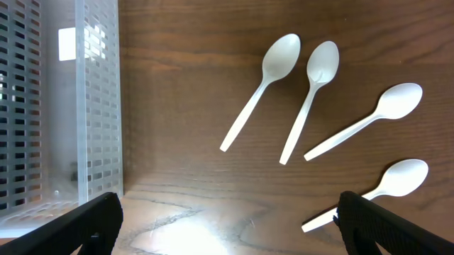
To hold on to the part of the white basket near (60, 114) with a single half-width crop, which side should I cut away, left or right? right
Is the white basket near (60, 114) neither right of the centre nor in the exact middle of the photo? yes
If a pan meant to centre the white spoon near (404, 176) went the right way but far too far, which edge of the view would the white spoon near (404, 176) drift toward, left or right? left
